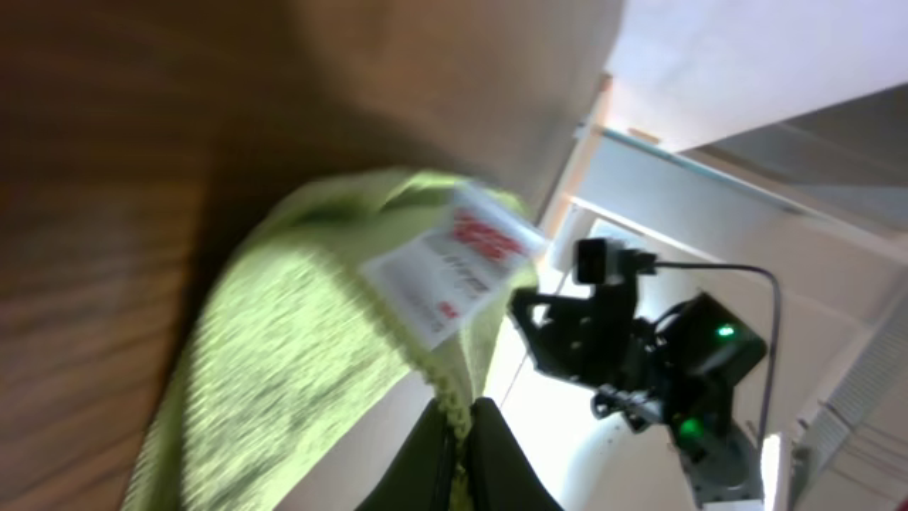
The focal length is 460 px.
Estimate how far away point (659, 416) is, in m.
0.403
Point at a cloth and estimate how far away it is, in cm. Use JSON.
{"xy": [301, 348], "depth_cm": 14.3}
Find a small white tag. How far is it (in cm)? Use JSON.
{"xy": [436, 277], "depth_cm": 13.1}
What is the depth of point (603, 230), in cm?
329.3
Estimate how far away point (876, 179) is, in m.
1.770
